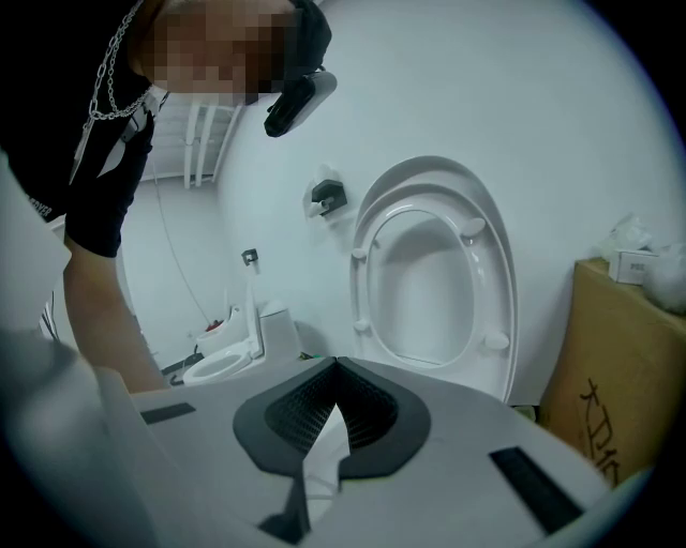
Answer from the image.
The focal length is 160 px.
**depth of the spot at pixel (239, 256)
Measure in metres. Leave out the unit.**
1.73

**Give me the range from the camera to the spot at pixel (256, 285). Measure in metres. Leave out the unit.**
1.58

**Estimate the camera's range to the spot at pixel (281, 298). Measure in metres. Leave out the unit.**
1.27

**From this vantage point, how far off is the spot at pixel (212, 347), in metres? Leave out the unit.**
1.29

